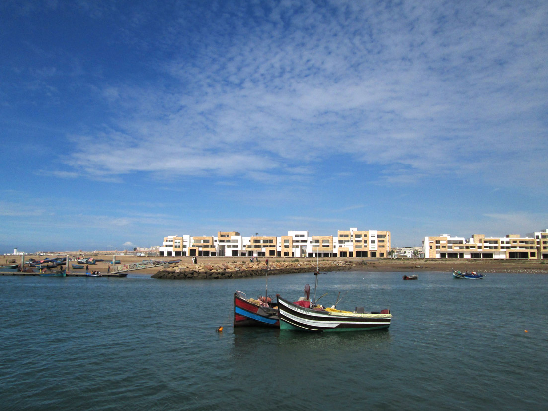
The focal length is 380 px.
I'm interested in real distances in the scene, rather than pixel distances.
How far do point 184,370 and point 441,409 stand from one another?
11174 mm

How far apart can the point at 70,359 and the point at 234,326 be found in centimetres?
1118

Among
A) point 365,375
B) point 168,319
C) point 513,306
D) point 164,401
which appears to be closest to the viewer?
point 164,401

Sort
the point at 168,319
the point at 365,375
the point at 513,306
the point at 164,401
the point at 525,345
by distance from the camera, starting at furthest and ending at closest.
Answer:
the point at 513,306 > the point at 168,319 > the point at 525,345 > the point at 365,375 > the point at 164,401

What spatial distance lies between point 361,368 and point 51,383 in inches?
564

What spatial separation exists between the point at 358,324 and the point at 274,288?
31.2 meters

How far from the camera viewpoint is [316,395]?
51.5ft

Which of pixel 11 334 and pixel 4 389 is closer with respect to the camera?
pixel 4 389

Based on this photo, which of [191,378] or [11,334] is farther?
[11,334]

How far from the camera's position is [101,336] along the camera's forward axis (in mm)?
24844

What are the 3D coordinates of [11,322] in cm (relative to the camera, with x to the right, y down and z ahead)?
(-1990, 891, 2890)

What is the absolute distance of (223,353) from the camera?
21.6 metres

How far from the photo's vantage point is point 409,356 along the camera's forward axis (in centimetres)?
2131

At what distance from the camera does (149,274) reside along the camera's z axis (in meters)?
77.7

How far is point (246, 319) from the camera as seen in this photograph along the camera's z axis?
2790cm

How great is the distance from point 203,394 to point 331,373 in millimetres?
6348

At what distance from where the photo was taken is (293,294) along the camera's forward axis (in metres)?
50.7

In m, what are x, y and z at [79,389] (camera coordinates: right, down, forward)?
(-8.05, 7.65, 15.84)

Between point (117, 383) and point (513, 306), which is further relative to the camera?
point (513, 306)

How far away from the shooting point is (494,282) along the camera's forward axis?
69.4 meters

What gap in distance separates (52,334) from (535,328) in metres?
34.0

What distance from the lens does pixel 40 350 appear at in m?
21.5

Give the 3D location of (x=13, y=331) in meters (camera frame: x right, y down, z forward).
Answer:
(-17.78, 8.63, 26.01)
